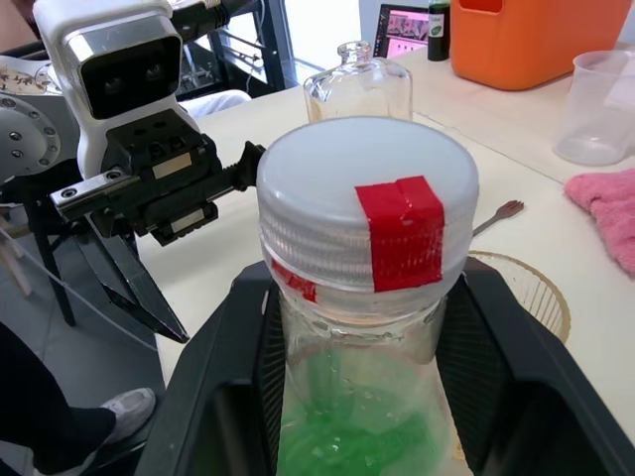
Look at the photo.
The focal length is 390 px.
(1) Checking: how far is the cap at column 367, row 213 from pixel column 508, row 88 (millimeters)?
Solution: About 595 mm
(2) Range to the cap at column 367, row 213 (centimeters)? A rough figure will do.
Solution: About 6 cm
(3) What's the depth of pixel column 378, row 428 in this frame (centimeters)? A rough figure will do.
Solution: About 9 cm
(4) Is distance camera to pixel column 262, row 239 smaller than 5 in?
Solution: Yes
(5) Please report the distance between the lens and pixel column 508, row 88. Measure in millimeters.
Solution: About 552 mm
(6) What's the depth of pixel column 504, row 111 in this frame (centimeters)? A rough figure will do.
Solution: About 51 cm
